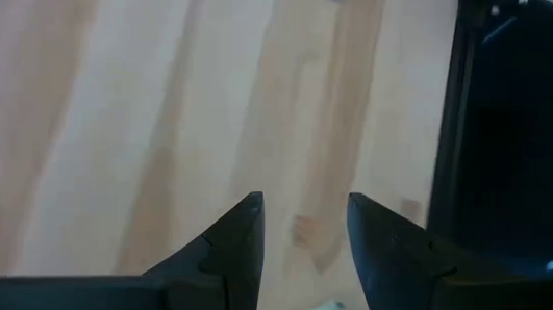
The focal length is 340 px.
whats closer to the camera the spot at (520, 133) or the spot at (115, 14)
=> The spot at (115, 14).
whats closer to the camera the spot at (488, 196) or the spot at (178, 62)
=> The spot at (178, 62).
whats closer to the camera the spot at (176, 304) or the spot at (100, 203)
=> The spot at (176, 304).
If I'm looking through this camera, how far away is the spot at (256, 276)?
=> Around 0.088 meters.
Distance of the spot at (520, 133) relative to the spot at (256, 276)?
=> Around 0.269 meters.
